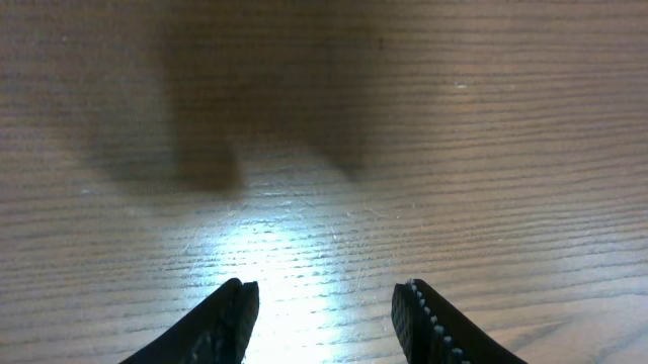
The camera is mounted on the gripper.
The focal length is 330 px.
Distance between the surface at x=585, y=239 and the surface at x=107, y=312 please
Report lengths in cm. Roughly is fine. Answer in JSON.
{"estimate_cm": 22}
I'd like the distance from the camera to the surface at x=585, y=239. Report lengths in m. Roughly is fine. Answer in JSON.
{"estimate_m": 0.17}
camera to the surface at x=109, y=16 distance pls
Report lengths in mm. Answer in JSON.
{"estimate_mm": 102}
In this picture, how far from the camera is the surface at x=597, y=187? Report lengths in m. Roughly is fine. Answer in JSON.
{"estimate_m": 0.16}
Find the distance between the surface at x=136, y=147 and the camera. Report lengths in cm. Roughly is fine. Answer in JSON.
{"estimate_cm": 11}
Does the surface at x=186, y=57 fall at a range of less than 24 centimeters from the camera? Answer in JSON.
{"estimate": true}
